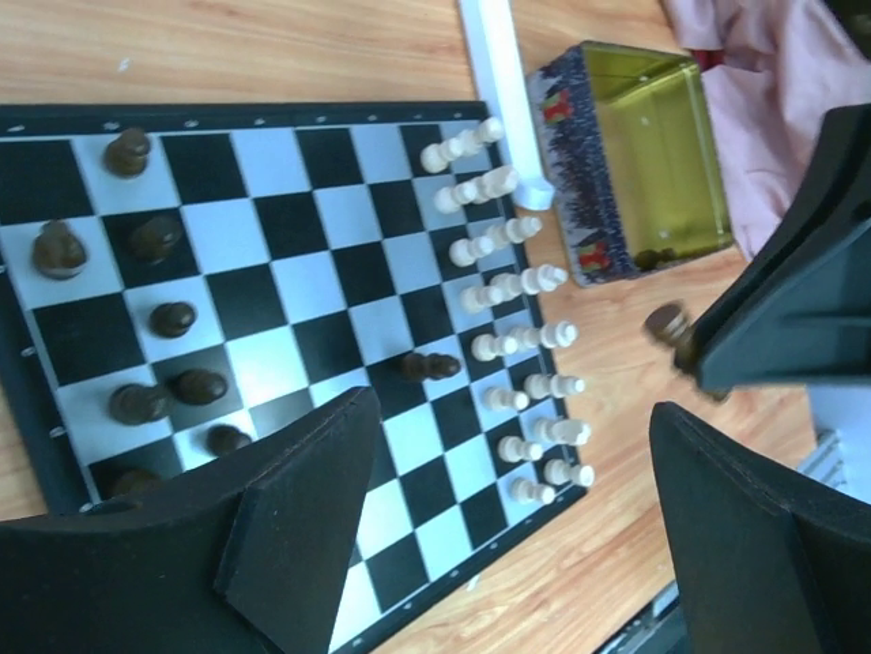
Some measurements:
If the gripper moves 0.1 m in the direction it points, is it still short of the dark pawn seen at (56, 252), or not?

no

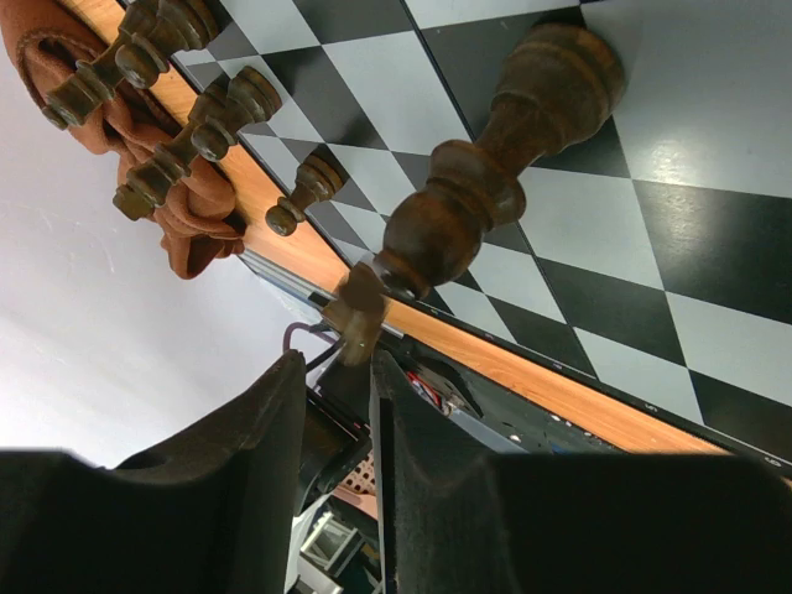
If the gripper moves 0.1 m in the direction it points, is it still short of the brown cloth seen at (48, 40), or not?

yes

